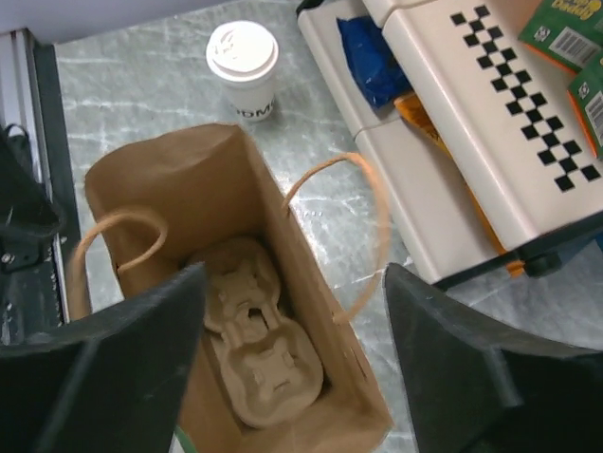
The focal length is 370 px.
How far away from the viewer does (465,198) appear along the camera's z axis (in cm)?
49.3

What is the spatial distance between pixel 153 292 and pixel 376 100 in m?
0.46

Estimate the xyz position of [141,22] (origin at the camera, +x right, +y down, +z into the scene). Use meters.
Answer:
(-0.270, -0.345, 0.628)

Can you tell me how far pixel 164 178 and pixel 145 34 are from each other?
44.7 centimetres

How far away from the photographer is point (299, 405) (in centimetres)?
40.5

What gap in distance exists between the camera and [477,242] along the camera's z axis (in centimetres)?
47.6

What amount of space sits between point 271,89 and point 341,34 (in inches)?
6.38

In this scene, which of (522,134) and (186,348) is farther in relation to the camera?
(522,134)

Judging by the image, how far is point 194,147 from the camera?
0.28 meters

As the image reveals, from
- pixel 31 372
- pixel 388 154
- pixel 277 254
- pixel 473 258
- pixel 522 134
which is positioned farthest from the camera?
pixel 388 154

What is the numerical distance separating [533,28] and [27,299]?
2.077 feet

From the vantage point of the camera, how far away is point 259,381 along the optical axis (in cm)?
43.7

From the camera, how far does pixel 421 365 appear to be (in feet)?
0.34

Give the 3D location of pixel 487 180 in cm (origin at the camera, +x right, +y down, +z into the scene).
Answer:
(14.5, -3.5, 28.5)

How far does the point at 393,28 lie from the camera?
1.085 feet

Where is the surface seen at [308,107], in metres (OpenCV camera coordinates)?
(0.011, -0.180, 0.566)

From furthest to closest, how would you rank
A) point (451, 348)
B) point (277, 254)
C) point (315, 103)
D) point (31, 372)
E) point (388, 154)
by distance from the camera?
point (315, 103) > point (388, 154) > point (277, 254) > point (451, 348) > point (31, 372)

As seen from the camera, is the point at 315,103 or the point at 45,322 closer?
the point at 45,322

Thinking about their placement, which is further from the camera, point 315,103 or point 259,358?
point 315,103

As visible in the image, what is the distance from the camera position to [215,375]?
426mm

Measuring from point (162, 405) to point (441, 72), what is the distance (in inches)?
12.43

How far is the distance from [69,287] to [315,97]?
1.428 ft

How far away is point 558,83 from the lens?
30.8 centimetres
